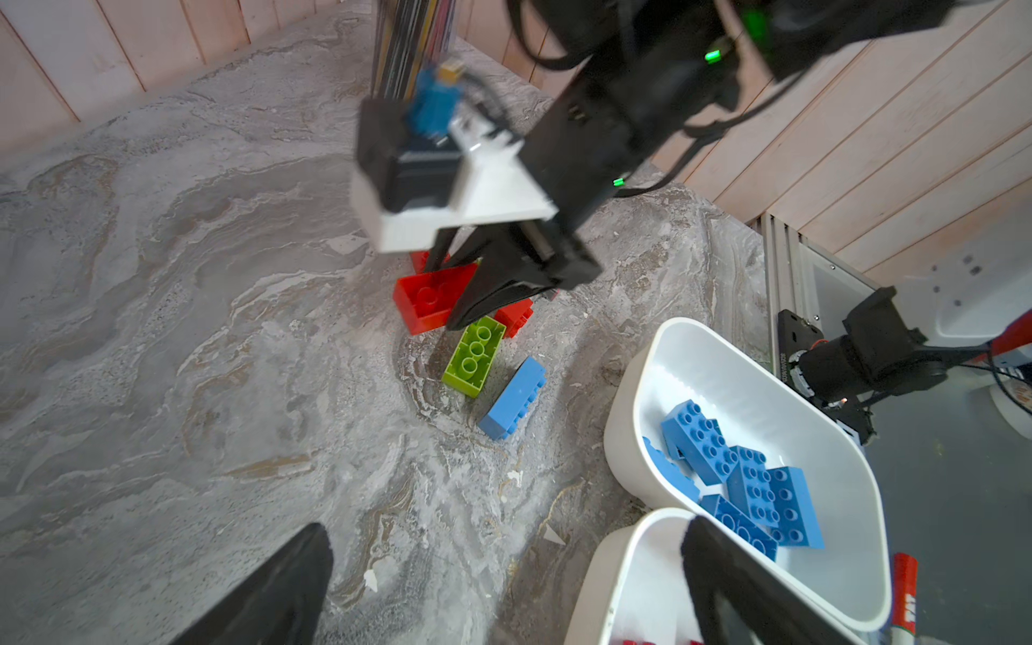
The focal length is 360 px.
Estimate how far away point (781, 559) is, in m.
0.334
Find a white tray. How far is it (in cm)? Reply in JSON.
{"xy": [693, 366], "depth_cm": 37.5}
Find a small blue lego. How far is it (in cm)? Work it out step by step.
Pixel: (696, 444)
Edge pixels: (685, 460), (717, 424)
Size in the image = sqrt((717 - 685)**2 + (460 - 424)**2) = 48 px
Physical size ~ 4.5 cm
Depth = focal length * physical size / size in the image = 360 * 4.5 / 48 = 33.8 cm
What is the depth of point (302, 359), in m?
0.277
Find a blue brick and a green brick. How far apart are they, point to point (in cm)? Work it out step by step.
Blue brick: at (528, 381), depth ~ 29.7 cm
Green brick: at (467, 370), depth ~ 30.5 cm
Difference in the image plane ~ 5.1 cm
Depth difference = 30.5 - 29.7 = 0.8 cm
Distance = sqrt(difference in the image plane**2 + depth difference**2) = sqrt(5.1**2 + 0.8**2) = 5.2 cm
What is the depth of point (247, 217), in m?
0.313
